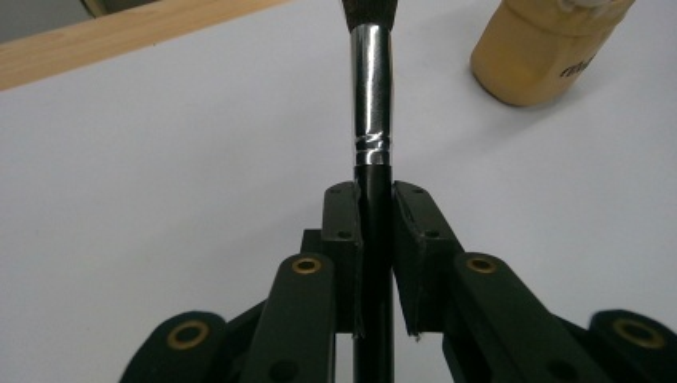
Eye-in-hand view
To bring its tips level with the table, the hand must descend 8.8 cm.
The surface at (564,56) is 4.6 cm above the table.
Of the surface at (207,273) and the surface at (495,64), the surface at (495,64) is higher.
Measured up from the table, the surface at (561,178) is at 0.0 cm.
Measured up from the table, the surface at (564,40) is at 5.7 cm.
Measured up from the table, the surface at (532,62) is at 3.8 cm.
